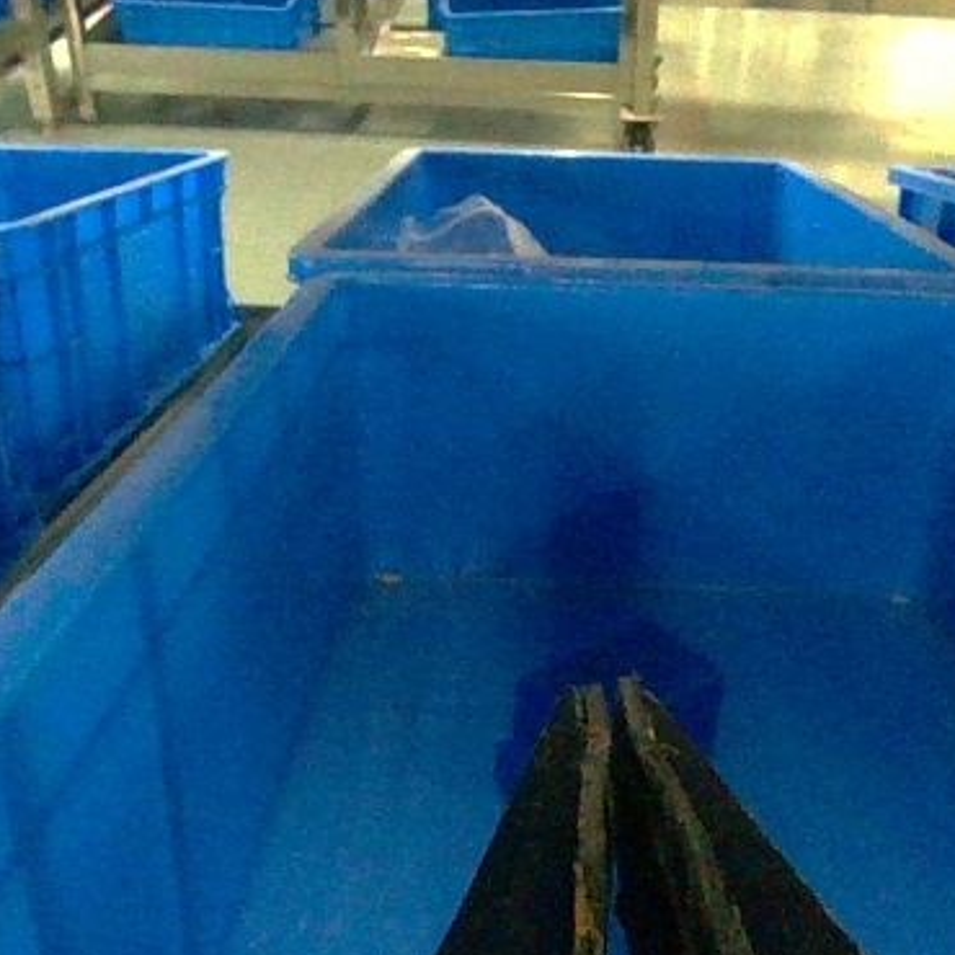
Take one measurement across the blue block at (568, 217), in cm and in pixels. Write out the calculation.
Physical size ~ 35.4 cm
Edge pixels: (334, 214), (907, 223)
Size in the image = sqrt((907 - 334)**2 + (223 - 214)**2) = 573 px
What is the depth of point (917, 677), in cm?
47.3
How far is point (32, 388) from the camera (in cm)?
59.9
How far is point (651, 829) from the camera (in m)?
0.084
